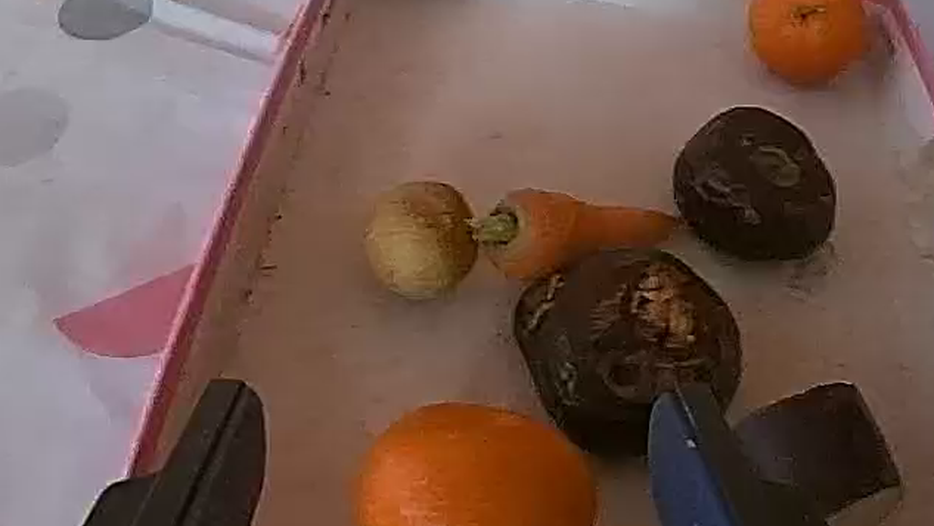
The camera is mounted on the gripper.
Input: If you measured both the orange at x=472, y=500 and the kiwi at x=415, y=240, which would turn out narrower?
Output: The kiwi
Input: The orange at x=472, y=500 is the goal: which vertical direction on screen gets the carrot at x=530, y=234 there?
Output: Down
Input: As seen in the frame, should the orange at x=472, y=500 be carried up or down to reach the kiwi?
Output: Up
